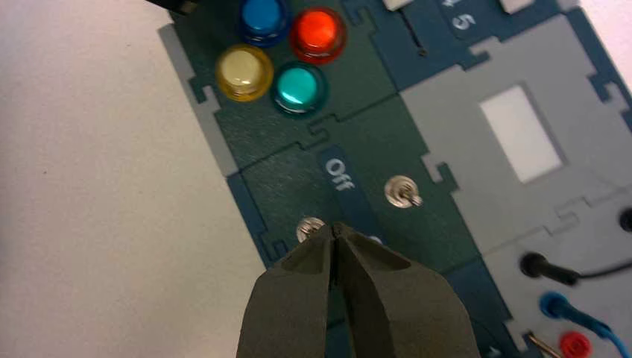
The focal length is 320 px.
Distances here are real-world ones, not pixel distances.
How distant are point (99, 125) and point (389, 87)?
6.89 inches

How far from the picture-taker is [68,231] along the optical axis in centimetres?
19.1

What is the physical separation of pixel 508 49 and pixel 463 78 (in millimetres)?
29

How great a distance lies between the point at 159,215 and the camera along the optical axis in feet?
0.609

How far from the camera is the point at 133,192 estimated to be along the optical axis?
0.188m

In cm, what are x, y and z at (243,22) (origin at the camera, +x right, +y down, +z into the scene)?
(-3.8, -9.0, 17.8)

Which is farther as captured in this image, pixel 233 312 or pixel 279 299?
pixel 233 312

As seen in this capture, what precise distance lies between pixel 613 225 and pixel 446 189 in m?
0.088

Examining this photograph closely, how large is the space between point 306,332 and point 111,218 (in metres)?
0.168

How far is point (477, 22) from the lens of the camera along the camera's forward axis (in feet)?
0.575

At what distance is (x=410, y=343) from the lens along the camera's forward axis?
0.070 meters

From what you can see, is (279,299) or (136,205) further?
(136,205)

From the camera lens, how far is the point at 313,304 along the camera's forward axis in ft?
0.238

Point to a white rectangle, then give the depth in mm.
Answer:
(522,134), 172 mm

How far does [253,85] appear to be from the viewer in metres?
0.176

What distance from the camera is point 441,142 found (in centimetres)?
17.4

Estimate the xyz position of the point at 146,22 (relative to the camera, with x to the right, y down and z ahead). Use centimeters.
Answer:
(-10.1, -9.7, 19.2)
